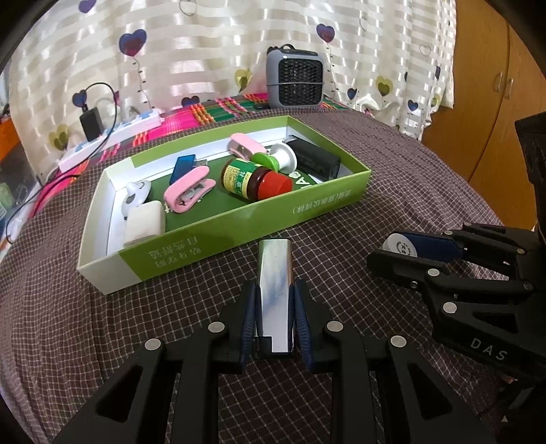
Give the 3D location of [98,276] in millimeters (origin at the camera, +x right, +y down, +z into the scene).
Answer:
(-116, 30, 102)

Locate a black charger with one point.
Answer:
(92, 124)

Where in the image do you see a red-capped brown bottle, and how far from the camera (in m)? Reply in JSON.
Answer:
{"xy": [254, 179], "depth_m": 0.158}

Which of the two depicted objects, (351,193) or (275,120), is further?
(275,120)

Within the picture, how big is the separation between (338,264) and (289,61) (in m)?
0.353

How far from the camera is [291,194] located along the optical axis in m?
0.137

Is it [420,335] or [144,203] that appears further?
[144,203]

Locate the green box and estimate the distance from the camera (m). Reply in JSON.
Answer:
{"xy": [238, 218], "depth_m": 0.131}

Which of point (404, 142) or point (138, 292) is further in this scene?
point (404, 142)

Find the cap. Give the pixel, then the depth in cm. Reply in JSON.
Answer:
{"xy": [399, 244], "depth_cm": 12.2}

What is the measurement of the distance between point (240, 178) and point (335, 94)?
55.3 centimetres

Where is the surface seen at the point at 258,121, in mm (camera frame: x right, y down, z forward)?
(-17, -135, 233)

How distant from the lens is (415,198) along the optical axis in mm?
198

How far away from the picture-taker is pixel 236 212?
125 mm

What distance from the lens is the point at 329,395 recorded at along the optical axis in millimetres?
88

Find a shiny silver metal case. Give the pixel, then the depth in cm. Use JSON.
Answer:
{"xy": [275, 272], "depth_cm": 12.4}

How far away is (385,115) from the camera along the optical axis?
0.619 m

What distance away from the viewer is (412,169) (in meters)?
0.241

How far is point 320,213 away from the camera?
170 mm

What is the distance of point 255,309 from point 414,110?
929mm

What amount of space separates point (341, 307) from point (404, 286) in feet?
0.144

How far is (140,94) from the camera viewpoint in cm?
33.2

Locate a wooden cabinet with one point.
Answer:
(485, 102)
